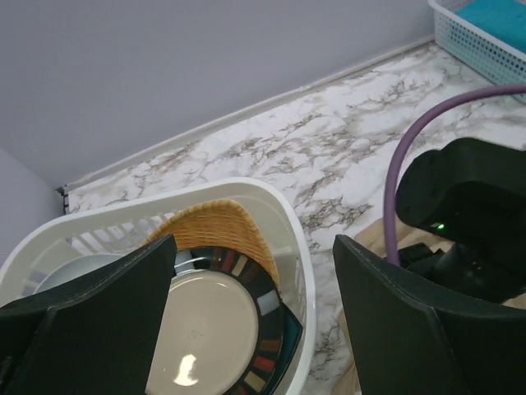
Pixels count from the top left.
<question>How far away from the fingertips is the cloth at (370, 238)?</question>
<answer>43.8 centimeters.</answer>
